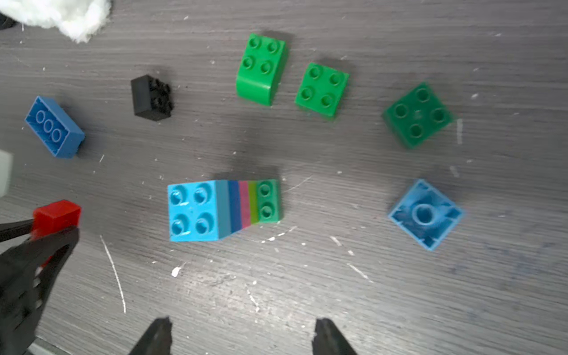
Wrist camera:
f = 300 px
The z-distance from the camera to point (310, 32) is 25 cm.
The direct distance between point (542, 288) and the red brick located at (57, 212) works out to 36 cm.
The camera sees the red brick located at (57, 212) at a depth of 24 cm.
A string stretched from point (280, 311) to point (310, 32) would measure 22 cm.
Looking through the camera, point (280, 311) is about 26 cm away.
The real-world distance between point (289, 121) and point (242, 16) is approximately 10 cm.
